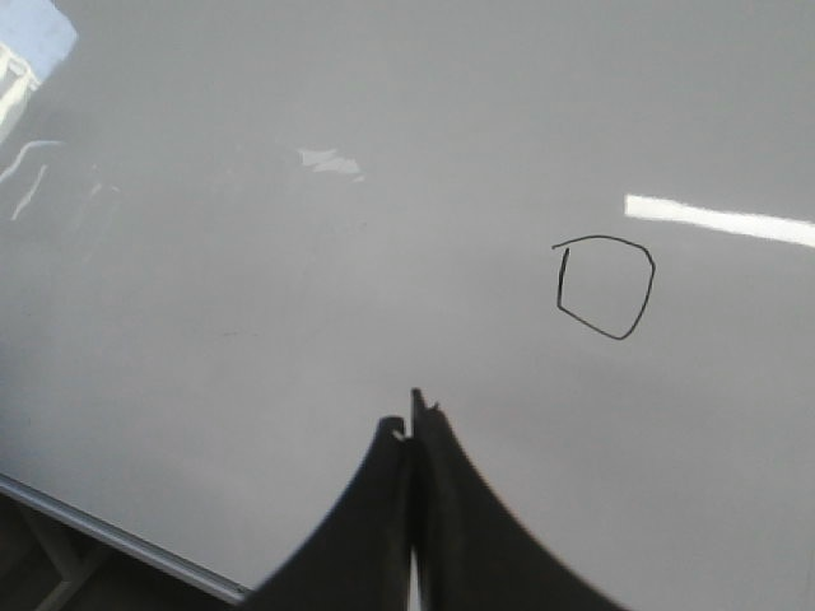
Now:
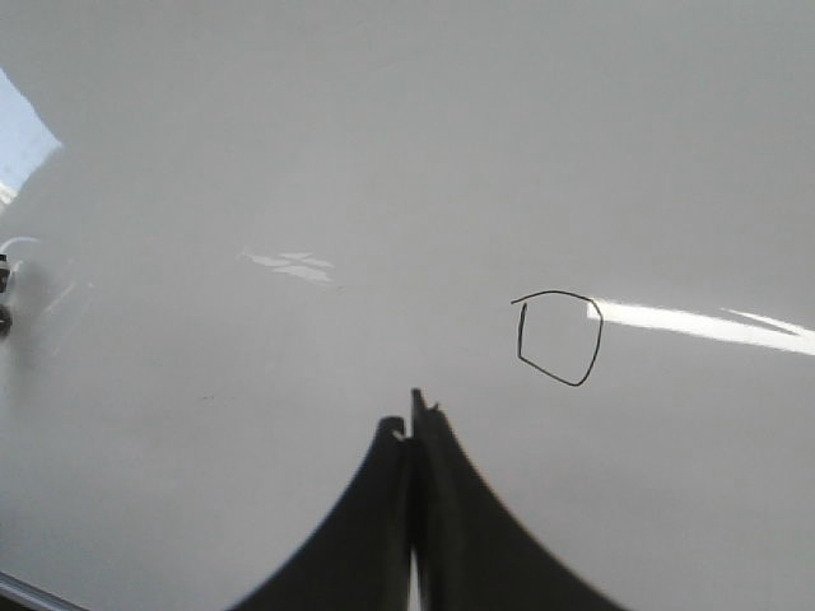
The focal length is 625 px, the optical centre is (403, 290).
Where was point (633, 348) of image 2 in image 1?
[686, 304]
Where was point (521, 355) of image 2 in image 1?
[561, 305]
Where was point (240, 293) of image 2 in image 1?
[266, 214]
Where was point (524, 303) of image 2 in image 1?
[566, 248]
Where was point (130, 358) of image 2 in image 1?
[157, 273]
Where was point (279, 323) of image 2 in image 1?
[306, 249]
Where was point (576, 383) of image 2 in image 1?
[620, 337]
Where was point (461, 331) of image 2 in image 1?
[497, 272]
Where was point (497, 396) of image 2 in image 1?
[531, 344]
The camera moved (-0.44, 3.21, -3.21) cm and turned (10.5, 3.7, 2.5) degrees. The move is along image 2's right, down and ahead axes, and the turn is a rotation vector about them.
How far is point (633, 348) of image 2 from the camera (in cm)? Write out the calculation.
Match in image 1: (686, 304)
Lens distortion: small
Corrected for the turn = (686, 304) rotated by (-10.5, -3.7, -2.5) degrees = (646, 407)
Disparity in y = 407 − 348 = 59 px
Pixels from centre = 407 − 290 = 117 px
Depth = (focal length × move down − pixels from centre × move ahead) / disparity = (625 × 3.21 − 117 × (-3.21)) / 59 = (2006.25 − (-375.57)) / 59 = 2381.82 / 59 = 40.4 cm
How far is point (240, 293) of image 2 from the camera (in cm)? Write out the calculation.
Match in image 1: (266, 214)
Lens distortion: small
Corrected for the turn = (266, 214) rotated by (-10.5, -3.7, -2.5) degrees = (223, 336)
Disparity in y = 336 − 293 = 43 px
Pixels from centre = 336 − 290 = 46 px
Depth = (focal length × move down − pixels from centre × move ahead) / disparity = (625 × 3.21 − 46 × (-3.21)) / 43 = (2006.25 − (-147.66)) / 43 = 2153.91 / 43 = 50.1 cm
